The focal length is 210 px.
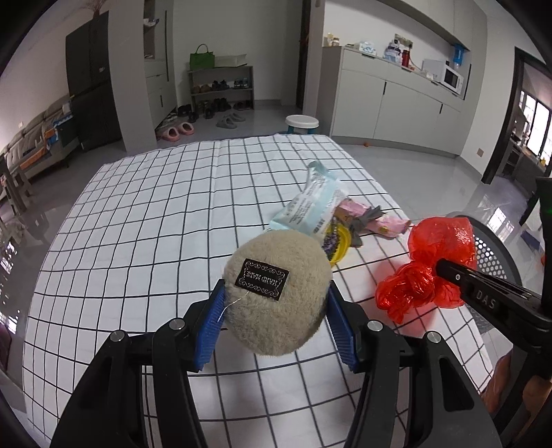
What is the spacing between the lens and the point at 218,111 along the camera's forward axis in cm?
229.7

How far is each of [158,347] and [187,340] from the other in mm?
13

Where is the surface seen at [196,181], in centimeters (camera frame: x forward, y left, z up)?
(36.9, 15.0, 9.3)

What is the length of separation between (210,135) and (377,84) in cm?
147.6

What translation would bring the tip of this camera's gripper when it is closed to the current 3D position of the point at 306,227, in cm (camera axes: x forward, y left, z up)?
(11.2, -3.6, 3.9)

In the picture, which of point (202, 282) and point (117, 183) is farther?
point (117, 183)

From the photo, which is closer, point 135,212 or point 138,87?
point 135,212

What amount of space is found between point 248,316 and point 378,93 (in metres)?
1.809

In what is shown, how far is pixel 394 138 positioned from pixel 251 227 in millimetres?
1920

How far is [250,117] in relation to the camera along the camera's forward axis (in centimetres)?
207.5

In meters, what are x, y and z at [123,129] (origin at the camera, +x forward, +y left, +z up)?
(1.373, 1.378, 0.916)

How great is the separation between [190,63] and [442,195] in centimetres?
285.9

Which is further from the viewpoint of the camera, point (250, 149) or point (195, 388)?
point (250, 149)

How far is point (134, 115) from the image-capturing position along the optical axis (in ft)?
4.364

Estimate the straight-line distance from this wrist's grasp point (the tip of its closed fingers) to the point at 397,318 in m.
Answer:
0.124

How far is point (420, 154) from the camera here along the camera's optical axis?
171.6 centimetres

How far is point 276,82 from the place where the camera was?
2351 mm

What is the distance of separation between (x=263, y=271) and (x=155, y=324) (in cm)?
16.7

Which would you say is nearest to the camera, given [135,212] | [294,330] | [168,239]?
[294,330]

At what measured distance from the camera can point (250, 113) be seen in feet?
7.285

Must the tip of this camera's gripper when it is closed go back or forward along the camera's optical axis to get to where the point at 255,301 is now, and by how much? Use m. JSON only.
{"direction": "back", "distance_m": 0.033}

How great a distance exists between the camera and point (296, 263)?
0.347 feet

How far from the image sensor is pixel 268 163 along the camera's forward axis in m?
0.422

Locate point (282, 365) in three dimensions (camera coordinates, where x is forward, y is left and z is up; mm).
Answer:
(168, -6, -125)

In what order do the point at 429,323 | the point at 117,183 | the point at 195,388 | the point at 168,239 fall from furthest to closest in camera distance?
the point at 117,183
the point at 168,239
the point at 429,323
the point at 195,388

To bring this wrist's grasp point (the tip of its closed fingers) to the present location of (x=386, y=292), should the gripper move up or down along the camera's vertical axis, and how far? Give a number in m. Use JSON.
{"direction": "down", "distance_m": 0.022}

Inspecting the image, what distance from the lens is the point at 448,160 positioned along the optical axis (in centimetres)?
181.7
